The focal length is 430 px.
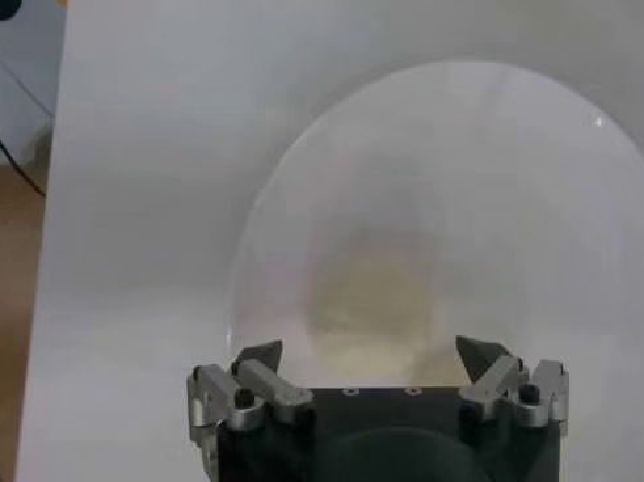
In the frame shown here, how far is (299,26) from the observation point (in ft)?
0.894

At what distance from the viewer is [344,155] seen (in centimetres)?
25.9

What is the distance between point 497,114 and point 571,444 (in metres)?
0.241

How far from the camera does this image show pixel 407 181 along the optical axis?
0.905 feet

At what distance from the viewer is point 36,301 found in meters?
0.256

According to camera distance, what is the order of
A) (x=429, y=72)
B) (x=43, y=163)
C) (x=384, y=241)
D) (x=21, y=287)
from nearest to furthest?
(x=429, y=72) → (x=384, y=241) → (x=43, y=163) → (x=21, y=287)

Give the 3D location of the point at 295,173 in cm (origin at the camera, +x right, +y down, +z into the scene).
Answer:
(-1.5, -3.9, 25.1)

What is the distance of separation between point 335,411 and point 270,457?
1.13 inches

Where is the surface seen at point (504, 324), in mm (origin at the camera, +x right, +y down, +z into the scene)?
(127, 58, 292)

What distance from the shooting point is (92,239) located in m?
0.260

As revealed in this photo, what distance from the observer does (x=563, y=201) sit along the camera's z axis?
0.946ft

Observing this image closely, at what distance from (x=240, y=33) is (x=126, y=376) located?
0.218m

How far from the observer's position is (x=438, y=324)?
28.5 cm

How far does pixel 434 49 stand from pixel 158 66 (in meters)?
0.174

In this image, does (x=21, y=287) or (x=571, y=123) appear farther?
(x=21, y=287)

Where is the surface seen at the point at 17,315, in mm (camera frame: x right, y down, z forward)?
(-614, 150, 910)

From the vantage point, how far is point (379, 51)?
27.9cm

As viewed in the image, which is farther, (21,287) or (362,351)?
(21,287)

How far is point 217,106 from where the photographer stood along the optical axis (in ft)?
0.876

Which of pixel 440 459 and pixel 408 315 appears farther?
pixel 408 315

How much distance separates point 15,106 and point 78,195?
0.632 metres

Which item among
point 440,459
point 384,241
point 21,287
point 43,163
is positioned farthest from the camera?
point 21,287

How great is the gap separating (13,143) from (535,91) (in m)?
0.815
